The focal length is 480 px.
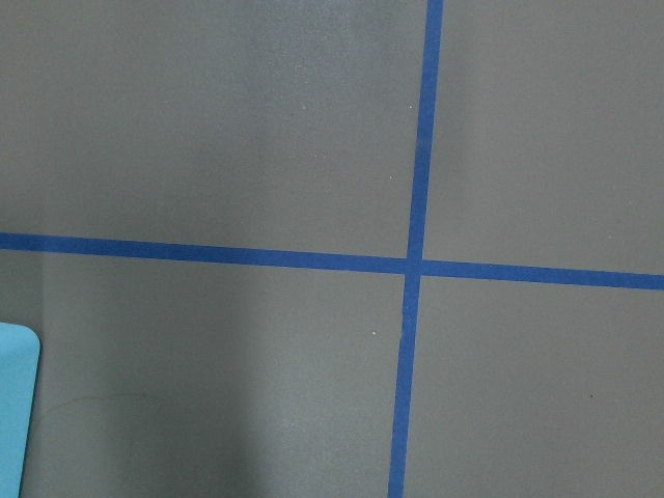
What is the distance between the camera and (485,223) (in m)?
0.31

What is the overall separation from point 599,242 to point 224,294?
0.24 meters

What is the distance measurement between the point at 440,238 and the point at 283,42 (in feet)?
0.51

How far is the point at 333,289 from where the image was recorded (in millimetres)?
303

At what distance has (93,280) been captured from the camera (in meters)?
0.29

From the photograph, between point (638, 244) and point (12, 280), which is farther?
point (638, 244)

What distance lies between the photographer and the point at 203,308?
0.30 m

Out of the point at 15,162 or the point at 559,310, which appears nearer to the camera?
the point at 15,162

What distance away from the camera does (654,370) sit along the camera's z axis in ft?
1.05

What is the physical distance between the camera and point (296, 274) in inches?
11.86

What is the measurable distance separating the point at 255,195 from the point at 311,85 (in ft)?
0.25

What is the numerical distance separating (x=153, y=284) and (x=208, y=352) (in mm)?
54

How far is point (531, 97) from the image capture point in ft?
1.00

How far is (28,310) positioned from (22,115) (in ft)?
0.39

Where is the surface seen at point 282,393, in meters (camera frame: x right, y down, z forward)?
(-0.031, 0.093, 0.304)

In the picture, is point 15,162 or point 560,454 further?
point 560,454

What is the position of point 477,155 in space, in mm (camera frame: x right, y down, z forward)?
(93, -59, 305)

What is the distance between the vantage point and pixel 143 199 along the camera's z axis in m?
0.29

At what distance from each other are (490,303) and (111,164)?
0.828 ft

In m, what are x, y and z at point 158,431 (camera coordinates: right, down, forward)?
(-0.109, 0.115, 0.300)

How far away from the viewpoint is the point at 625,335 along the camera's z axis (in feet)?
1.04
